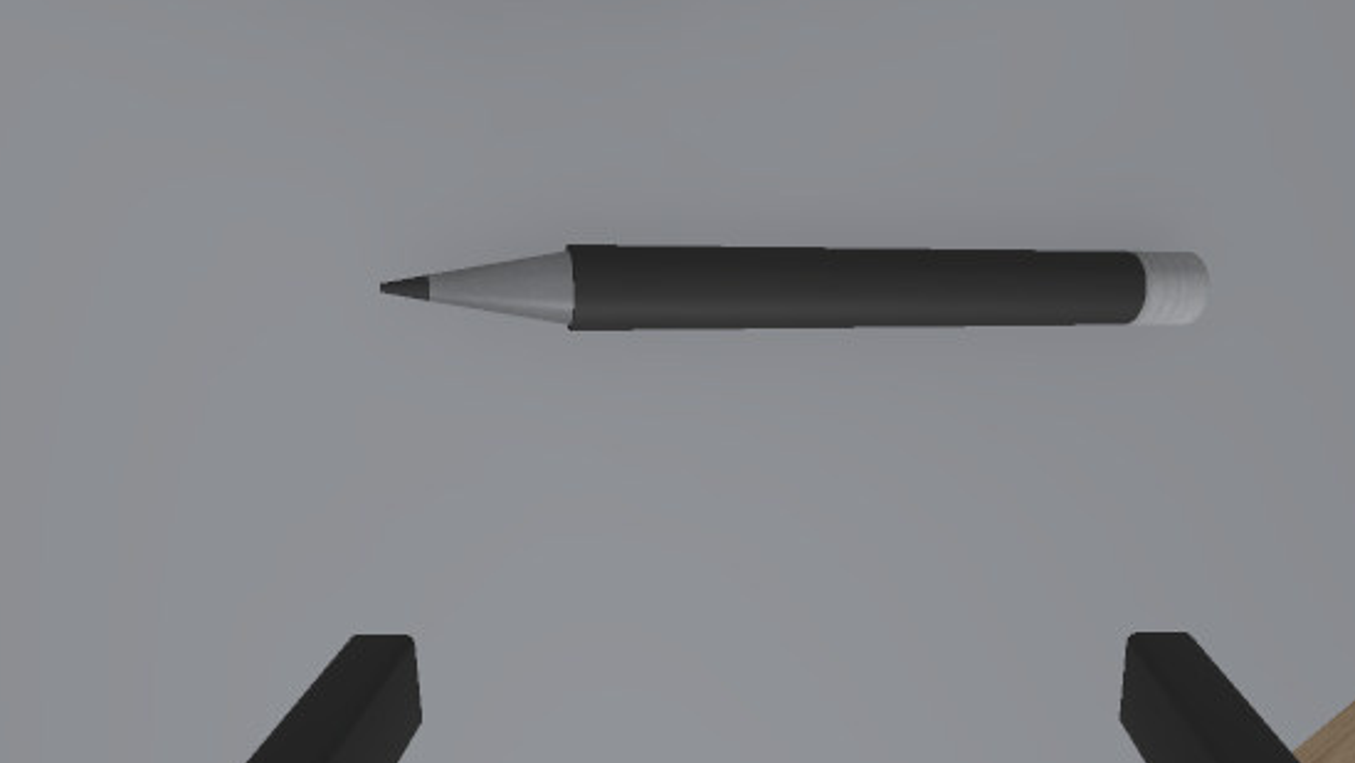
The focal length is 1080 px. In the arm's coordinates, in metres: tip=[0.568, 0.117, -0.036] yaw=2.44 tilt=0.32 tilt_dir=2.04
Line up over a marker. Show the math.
Marker: pixel (825, 287)
Going straight down, the gripper lands at: (679, 505)
Error right in the picture ~ 0.019 m
Error up in the picture ~ 0.036 m
Picture right, in the arm's axes = (cos(yaw), sin(yaw)) = (cos(2.44), sin(2.44)) = (-0.764, 0.645)
Picture up, in the arm's axes = (-sin(yaw), cos(yaw)) = (-0.645, -0.764)
Move = error right * picture right + error up * picture up = 0.019 * (-0.764, 0.645) + 0.036 * (-0.645, -0.764) = (-0.038, -0.015) m
Goal = tip + move = (0.568, 0.117) + (-0.038, -0.015) = (0.530, 0.102) m
Distance to move = sqrt((-0.038)**2 + (-0.015)**2) = 0.041 m
Lined up to begin with (within 0.02 m)? 0.041 >= 0.02, so no
